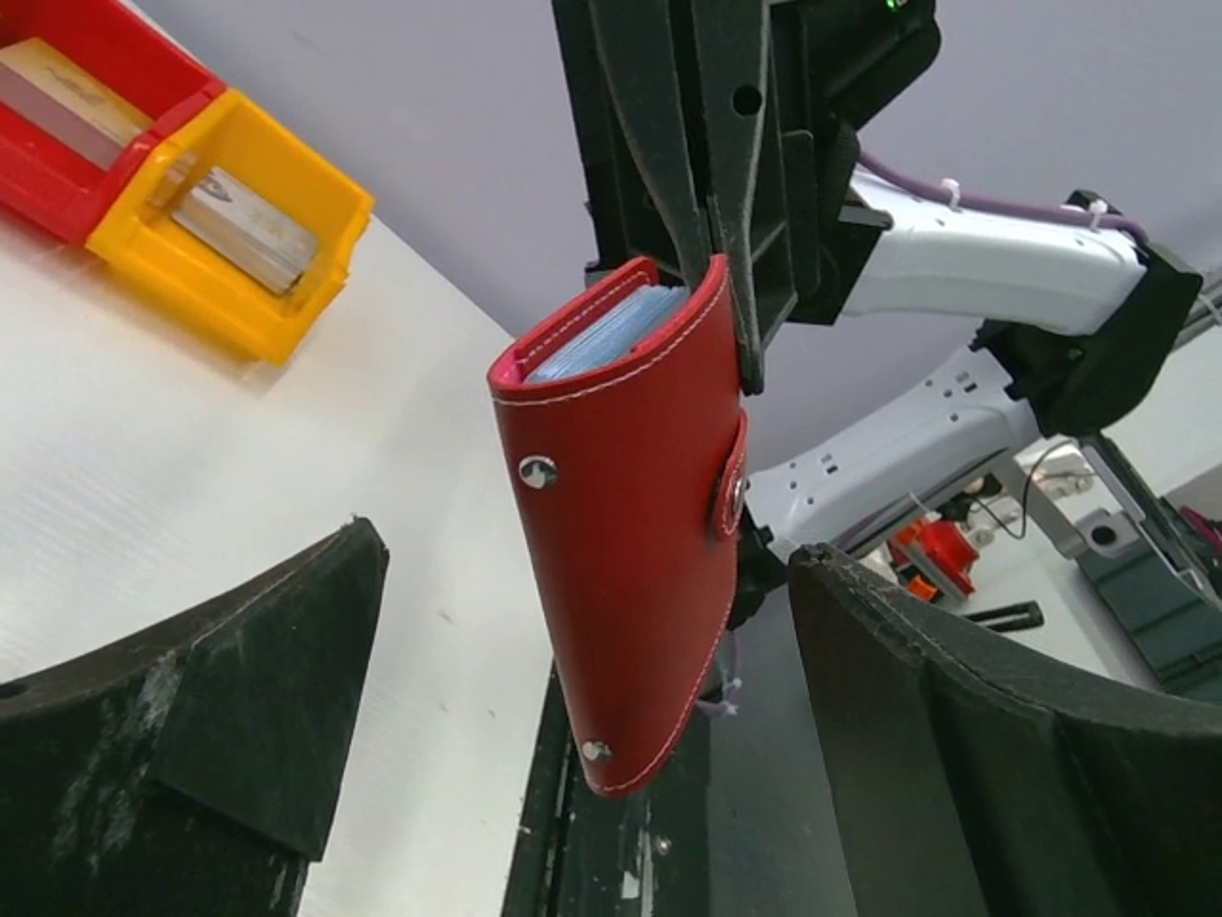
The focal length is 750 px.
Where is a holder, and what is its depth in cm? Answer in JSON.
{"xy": [631, 518], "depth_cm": 14.2}
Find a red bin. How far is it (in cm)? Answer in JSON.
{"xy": [77, 98], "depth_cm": 48.0}
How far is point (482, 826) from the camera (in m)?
0.403
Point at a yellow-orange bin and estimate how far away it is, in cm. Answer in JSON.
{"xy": [207, 287], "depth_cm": 44.4}
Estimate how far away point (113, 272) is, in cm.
45.1
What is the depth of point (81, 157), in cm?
48.4
